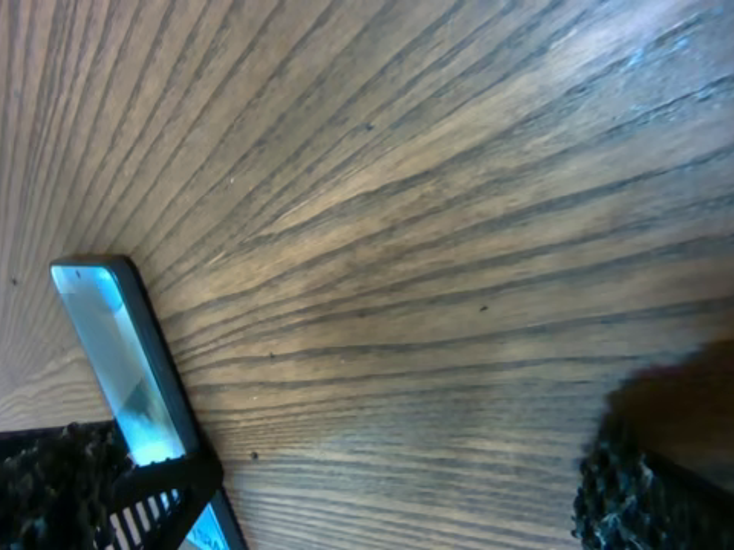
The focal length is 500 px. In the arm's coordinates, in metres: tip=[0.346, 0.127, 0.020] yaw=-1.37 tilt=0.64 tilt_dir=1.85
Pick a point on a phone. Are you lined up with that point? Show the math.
Phone: at (97, 280)
Going straight down, the gripper lands at: (430, 372)
Error right in the image ≈ -0.149 m
Error up in the image ≈ -0.021 m (measured parallel to the ground, though from here the point appears above the landing spot)
Image right, in the arm's axes = (cos(yaw), sin(yaw)) = (cos(-1.37), sin(-1.37)) = (0.199, -0.980)
Image up, in the arm's axes = (-sin(yaw), cos(yaw)) = (0.980, 0.199)
Move = error right * image right + error up * image up = -0.149 * (0.199, -0.980) + (-0.021) * (0.980, 0.199) = (-0.050, 0.142) m
New position = tip + move = (0.346, 0.127) + (-0.050, 0.142) = (0.296, 0.269) m
Distance to move = sqrt((-0.050)^2 + 0.142^2) = 0.151 m
Lined up (within 0.02 m)? 0.151 >= 0.02, so no
